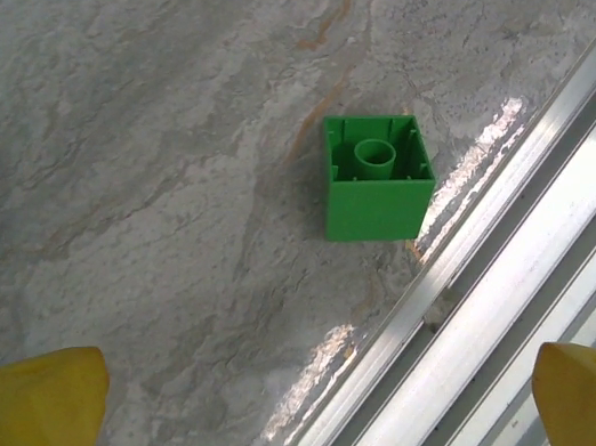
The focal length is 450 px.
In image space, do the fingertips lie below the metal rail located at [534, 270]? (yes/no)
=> yes
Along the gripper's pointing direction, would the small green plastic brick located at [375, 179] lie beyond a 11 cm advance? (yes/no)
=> no
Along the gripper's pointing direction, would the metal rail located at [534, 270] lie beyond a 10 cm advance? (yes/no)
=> no
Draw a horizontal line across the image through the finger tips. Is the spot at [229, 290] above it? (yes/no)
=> yes
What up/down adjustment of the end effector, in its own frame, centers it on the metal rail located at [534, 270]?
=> 2.3 cm down
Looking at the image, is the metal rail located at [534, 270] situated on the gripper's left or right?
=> right
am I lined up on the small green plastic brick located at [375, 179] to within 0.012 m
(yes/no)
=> no
